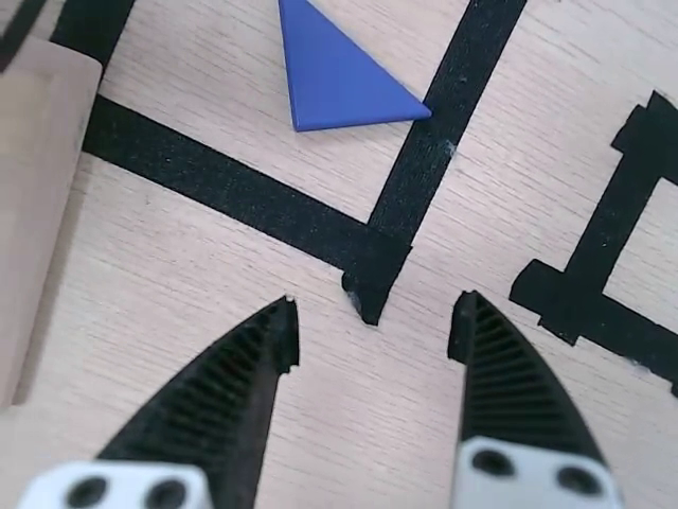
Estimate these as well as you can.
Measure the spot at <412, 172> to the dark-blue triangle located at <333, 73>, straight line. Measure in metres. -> 0.044
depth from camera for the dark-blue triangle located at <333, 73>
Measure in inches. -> 6.2
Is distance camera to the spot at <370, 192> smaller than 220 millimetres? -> yes
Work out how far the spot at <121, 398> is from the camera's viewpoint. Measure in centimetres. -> 17.2
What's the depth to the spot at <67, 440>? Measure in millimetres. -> 171
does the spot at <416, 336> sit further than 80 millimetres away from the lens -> yes
